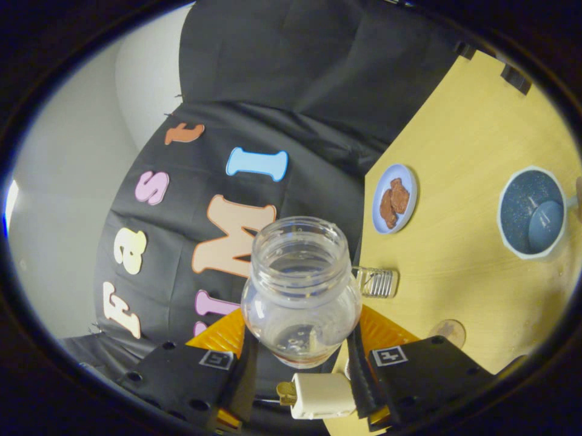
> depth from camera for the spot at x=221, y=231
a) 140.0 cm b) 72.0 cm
b
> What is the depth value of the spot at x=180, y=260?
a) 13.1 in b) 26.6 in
b
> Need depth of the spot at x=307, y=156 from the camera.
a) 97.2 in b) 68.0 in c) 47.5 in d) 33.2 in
d
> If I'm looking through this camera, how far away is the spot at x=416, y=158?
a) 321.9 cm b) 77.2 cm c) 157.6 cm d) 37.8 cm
d
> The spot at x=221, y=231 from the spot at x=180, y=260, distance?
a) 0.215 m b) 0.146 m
a
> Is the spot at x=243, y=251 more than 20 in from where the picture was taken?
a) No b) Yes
b
